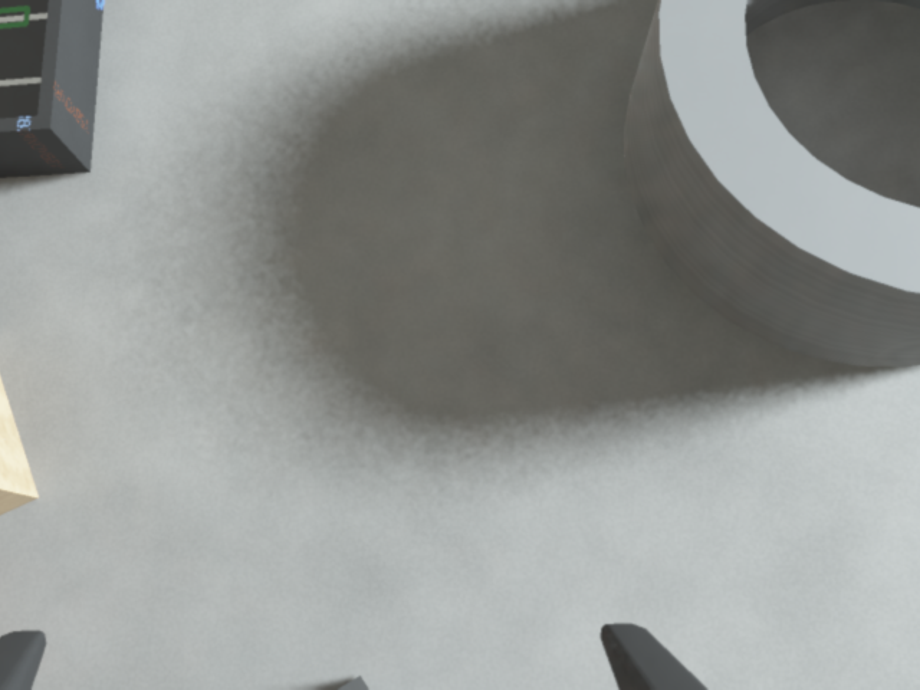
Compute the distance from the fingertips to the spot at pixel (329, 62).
approx. 15.6 cm
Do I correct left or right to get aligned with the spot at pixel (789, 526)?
right
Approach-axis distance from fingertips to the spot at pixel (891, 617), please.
approx. 3.9 cm
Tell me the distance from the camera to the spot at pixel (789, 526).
approx. 20.3 cm
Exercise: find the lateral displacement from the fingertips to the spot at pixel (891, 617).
right by 11.7 cm
